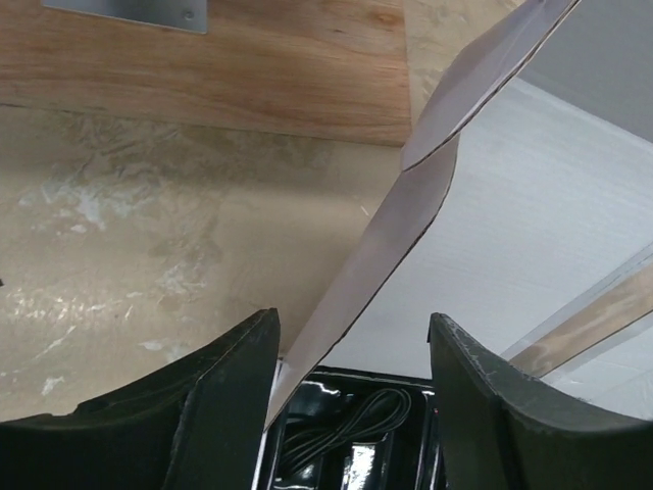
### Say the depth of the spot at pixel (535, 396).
7.5 centimetres

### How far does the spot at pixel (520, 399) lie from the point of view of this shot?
7.3 centimetres

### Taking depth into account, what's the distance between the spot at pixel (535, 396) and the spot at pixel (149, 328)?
28.2 centimetres

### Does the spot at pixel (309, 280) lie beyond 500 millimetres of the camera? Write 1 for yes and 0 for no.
0

